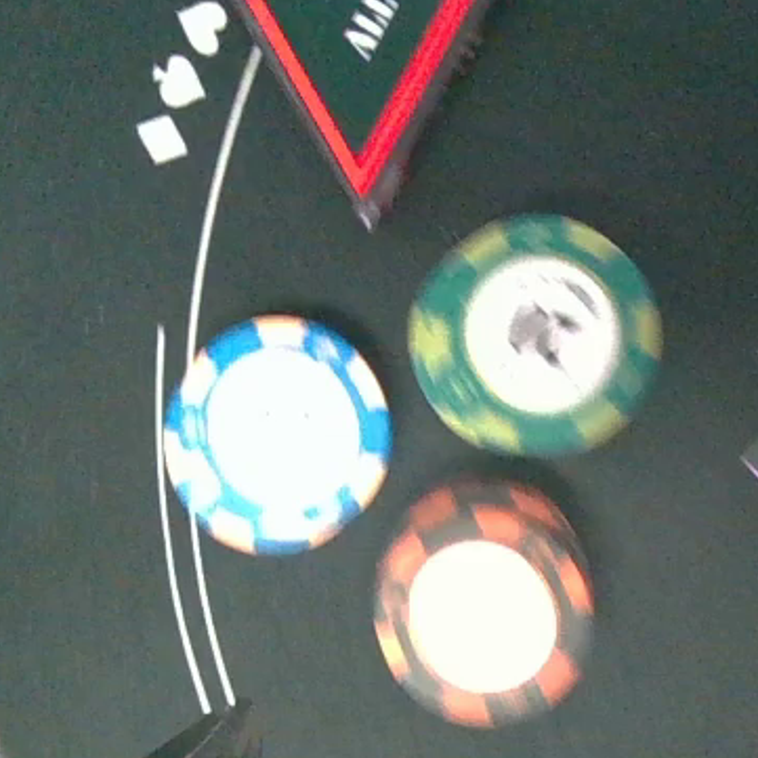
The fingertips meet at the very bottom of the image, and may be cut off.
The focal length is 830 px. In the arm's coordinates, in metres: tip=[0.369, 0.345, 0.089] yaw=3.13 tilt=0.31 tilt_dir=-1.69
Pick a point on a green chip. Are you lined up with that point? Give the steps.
Green chip: at (532, 324)
Going straight down, the gripper lands at: (496, 603)
Gap right in the picture: about 0.006 m
Gap up in the picture: about 0.050 m
Picture right, in the arm's axes = (cos(yaw), sin(yaw)) = (cos(3.13), sin(3.13)) = (-1.000, 0.012)
Picture up, in the arm's axes = (-sin(yaw), cos(yaw)) = (-0.012, -1.000)
Move = gap right * picture right + gap up * picture up = 0.006 * (-1.000, 0.012) + 0.050 * (-0.012, -1.000) = (-0.007, -0.050) m
Target = tip + move = (0.369, 0.345) + (-0.007, -0.050) = (0.362, 0.295) m
Distance to move = sqrt((-0.007)^2 + (-0.050)^2) = 0.050 m
Lined up (within 0.02 m)? 0.050 >= 0.02, so no
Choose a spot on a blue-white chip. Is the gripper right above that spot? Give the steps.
Blue-white chip: at (276, 439)
Going straight down, the gripper lands at: (496, 603)
Gap right in the picture: about -0.040 m
Gap up in the picture: about 0.030 m
Picture right, in the arm's axes = (cos(yaw), sin(yaw)) = (cos(3.13), sin(3.13)) = (-1.000, 0.012)
Picture up, in the arm's axes = (-sin(yaw), cos(yaw)) = (-0.012, -1.000)
Move = gap right * picture right + gap up * picture up = -0.040 * (-1.000, 0.012) + 0.030 * (-0.012, -1.000) = (0.040, -0.030) m
Target = tip + move = (0.369, 0.345) + (0.040, -0.030) = (0.409, 0.315) m
Distance to move = sqrt(0.040^2 + (-0.030)^2) = 0.050 m
Lined up (within 0.02 m)? 0.050 >= 0.02, so no
